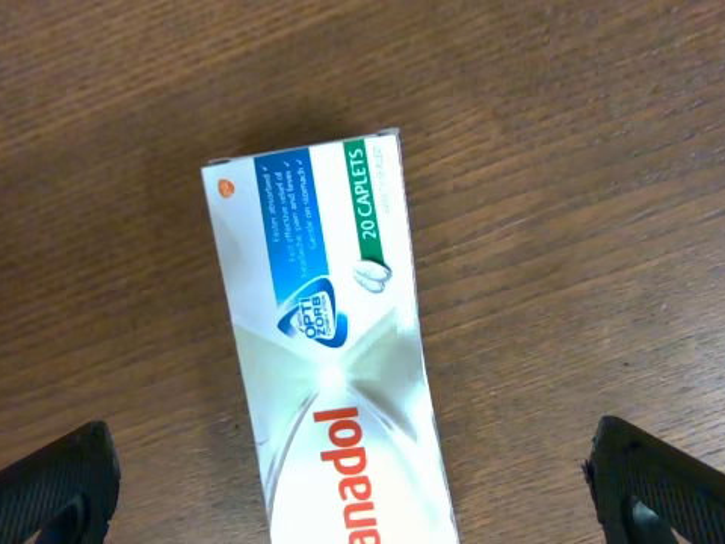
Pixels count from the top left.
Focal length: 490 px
1. what depth is the surface at [536, 126] at
Use centimetres.
14.9
2. The surface at [684, 23] — depth, in centimetres?
14.5
3. does the surface at [252, 473] sit further than 30 centimetres away from the lens
Return a boolean.
False
4. What's the spatial distance between the surface at [684, 23] and the surface at [252, 473], in centimetres?
19.4
5. Please compute the straight-line distance between the surface at [104, 500] and the surface at [623, 68]. Use centimetres.
17.3
6. What is the true 3D distance from the surface at [83, 121] to the surface at [237, 27], in centimetres?
5.8
7. Need depth of the surface at [83, 121] from the camera. Use centimetres.
15.6
